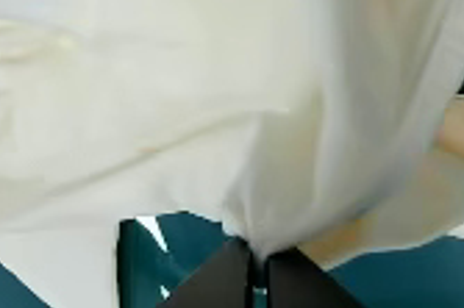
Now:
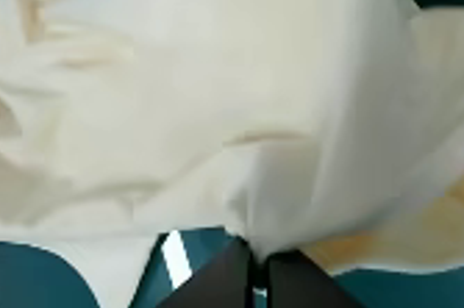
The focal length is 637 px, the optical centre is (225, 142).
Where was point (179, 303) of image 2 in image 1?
on the gripper
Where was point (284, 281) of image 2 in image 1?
on the gripper
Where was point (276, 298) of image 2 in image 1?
on the gripper
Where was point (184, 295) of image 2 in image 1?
on the gripper
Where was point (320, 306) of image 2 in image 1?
on the gripper
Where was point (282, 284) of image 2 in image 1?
on the gripper
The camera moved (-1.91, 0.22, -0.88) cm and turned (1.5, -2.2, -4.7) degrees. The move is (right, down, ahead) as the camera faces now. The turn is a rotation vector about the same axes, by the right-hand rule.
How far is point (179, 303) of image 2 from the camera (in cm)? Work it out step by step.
In image 1: it moves with the camera, so can't triangulate
Depth by eye ≈ 12.2 cm
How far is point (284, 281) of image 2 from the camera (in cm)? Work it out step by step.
In image 1: it moves with the camera, so can't triangulate
Depth by eye ≈ 13.1 cm
